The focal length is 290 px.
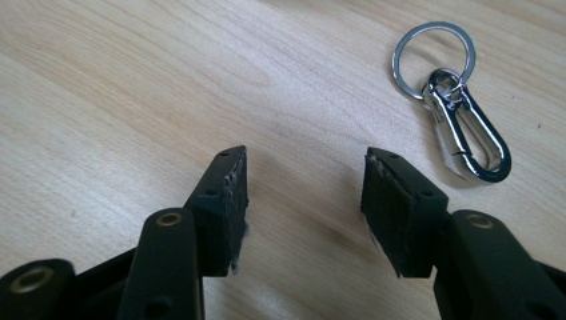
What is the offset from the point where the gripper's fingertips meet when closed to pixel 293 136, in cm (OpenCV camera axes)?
(-0.5, -1.6, 0.2)

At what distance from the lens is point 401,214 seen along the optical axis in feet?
0.233

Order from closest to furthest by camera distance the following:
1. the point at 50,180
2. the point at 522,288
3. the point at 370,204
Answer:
1. the point at 522,288
2. the point at 370,204
3. the point at 50,180

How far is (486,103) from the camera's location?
0.388 feet

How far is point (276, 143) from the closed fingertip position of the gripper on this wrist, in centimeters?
1.7

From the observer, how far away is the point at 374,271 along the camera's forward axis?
107 mm

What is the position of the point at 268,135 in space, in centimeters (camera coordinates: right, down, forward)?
(-0.5, -1.0, 11.5)

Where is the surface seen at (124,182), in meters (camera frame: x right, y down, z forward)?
(-0.060, 0.009, 0.111)

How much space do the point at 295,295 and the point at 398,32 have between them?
114mm

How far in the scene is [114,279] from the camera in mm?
64

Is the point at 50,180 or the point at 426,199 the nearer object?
the point at 426,199

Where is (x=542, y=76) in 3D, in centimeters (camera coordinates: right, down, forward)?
(10.9, -3.5, 12.0)

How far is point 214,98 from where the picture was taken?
11.7 centimetres

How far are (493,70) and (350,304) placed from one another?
11.2 centimetres

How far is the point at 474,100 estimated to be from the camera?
0.112m

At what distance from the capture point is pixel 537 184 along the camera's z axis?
0.113m

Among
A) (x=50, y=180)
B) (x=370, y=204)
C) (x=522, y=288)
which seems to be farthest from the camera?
(x=50, y=180)

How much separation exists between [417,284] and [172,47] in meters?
0.134

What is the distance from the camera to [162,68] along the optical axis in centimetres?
11.9

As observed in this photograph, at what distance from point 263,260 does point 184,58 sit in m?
0.087

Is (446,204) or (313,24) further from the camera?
(313,24)

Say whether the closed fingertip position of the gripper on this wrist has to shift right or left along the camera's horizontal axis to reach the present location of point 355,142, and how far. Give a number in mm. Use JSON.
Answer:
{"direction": "right", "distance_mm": 20}

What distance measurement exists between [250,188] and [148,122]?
0.160ft

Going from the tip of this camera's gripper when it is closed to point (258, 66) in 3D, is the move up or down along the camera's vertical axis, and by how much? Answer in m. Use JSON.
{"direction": "up", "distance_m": 0.045}

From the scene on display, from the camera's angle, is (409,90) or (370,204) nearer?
(370,204)

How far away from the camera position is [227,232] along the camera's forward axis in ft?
0.233

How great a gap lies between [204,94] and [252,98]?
0.020 m
